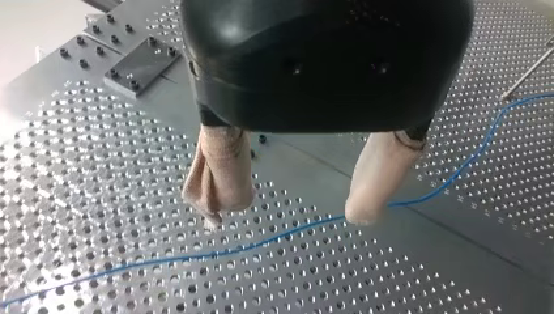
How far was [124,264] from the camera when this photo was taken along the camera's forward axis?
38.2cm

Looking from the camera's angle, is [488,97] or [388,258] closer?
[388,258]

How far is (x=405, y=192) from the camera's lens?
0.513 meters

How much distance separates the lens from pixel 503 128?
639 millimetres

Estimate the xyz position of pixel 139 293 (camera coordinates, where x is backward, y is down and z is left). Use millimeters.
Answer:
(-371, 116, 132)

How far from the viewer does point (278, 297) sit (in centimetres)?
40.1

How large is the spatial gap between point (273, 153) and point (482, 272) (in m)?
0.289

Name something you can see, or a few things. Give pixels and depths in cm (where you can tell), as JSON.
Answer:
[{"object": "table", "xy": [84, 221], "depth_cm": 39.4}, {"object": "blue cable", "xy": [264, 242]}]

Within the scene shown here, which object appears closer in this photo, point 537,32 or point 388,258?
point 388,258

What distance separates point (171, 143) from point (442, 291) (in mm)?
355

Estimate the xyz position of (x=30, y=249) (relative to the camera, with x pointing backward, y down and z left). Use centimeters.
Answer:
(-36.7, 7.4, 23.1)

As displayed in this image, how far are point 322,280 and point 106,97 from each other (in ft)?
1.099

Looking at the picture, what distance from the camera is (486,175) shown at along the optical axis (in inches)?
22.33

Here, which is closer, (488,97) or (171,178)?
(171,178)

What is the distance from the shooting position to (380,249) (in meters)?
0.460

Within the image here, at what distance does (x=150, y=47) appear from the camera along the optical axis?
54.1cm

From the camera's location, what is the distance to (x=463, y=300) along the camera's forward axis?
45.1cm
